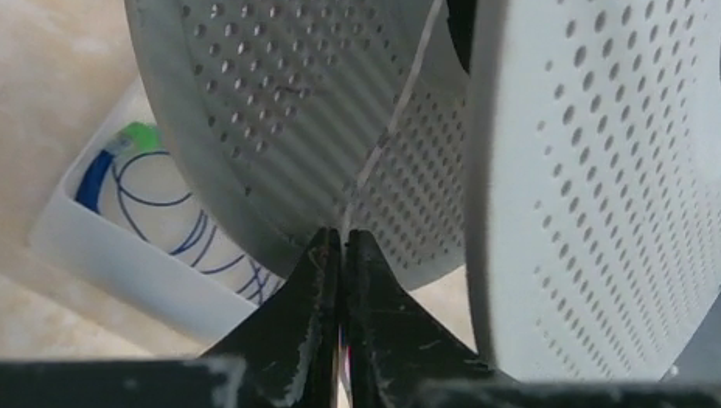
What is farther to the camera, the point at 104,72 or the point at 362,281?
the point at 104,72

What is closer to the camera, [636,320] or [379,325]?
[379,325]

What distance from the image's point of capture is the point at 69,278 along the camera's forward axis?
0.345 metres

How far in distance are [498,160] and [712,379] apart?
72.0 centimetres

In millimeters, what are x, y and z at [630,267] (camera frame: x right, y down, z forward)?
(45, 10, 114)

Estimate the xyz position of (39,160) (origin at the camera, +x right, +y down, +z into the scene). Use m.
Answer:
(-0.178, -0.024, 0.365)

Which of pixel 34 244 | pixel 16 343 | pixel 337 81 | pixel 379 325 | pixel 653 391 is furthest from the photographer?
pixel 34 244

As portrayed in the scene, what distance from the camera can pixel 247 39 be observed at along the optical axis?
0.410ft

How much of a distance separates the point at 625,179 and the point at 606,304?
24 millimetres

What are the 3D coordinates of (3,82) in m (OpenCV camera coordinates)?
(-0.204, -0.069, 0.374)

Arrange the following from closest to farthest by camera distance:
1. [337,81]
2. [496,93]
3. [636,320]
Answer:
[496,93]
[636,320]
[337,81]

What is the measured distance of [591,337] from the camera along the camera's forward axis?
110mm

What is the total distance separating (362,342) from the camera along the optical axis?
0.286 ft

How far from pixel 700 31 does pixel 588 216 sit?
0.037 metres

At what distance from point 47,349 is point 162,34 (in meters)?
0.259

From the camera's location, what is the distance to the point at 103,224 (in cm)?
31.0

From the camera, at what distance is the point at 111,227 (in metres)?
0.310

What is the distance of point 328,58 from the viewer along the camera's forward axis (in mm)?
144

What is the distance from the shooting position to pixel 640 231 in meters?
0.111

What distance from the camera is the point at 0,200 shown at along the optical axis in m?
0.342

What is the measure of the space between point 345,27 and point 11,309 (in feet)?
0.845

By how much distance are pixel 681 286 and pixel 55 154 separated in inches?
13.10

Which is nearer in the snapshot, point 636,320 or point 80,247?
point 636,320
